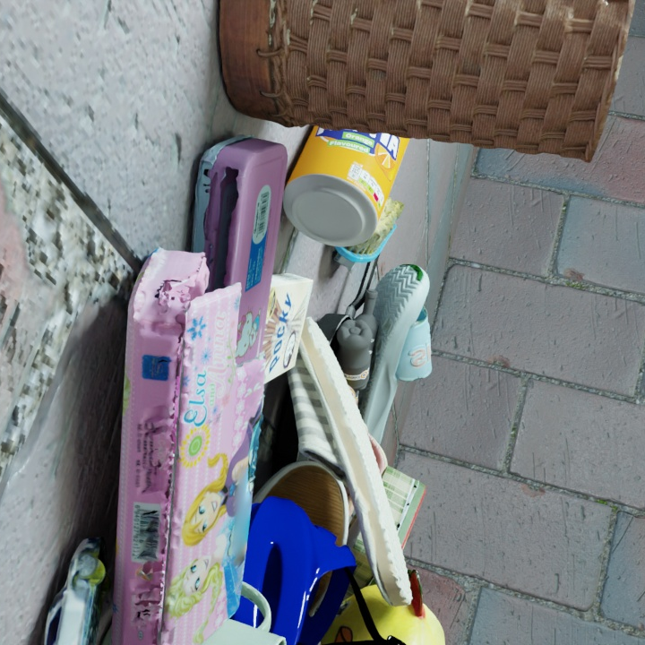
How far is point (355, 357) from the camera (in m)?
0.860
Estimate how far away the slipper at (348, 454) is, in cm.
73.4
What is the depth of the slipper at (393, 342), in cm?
96.7
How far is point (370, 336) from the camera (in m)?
0.901
